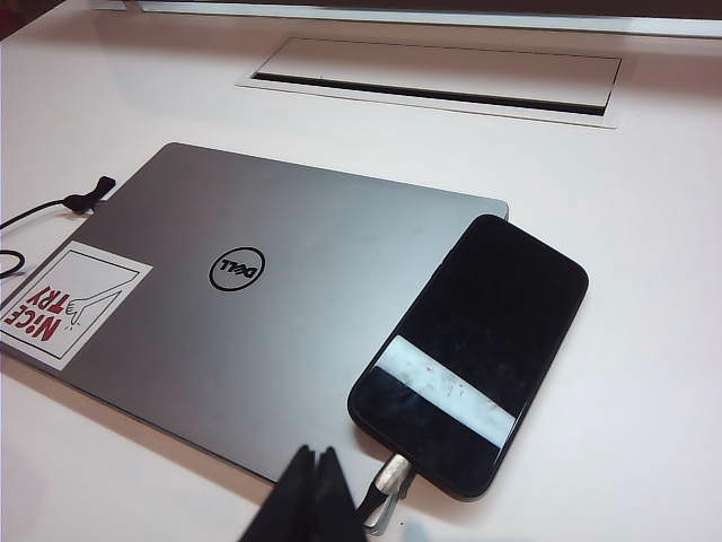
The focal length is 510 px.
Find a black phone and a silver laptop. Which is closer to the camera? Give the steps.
Black phone: pixel (474, 339), depth ≈ 28.3 cm
Silver laptop: pixel (282, 294), depth ≈ 33.7 cm
Compare the depths: 28.3 < 33.7
Closer to the camera: black phone
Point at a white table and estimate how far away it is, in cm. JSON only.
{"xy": [632, 429], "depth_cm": 26.4}
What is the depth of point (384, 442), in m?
0.25
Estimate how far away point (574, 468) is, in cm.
25.6
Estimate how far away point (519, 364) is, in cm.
27.3
